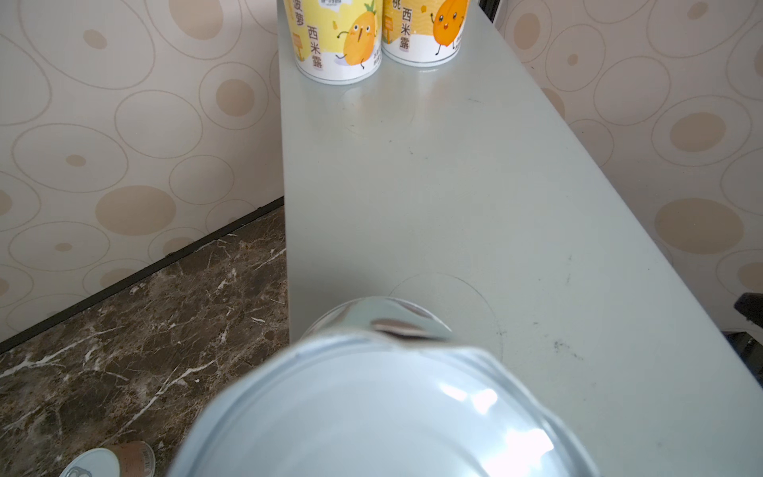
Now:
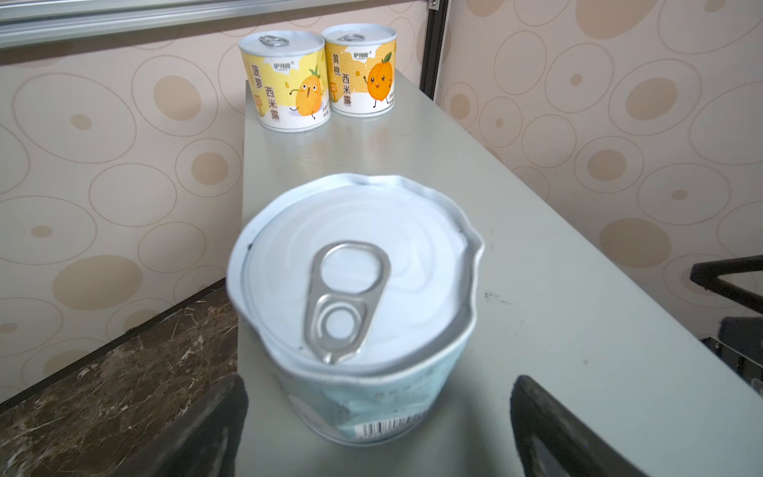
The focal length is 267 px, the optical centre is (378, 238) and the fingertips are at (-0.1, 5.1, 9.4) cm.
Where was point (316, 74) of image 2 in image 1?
[372, 10]
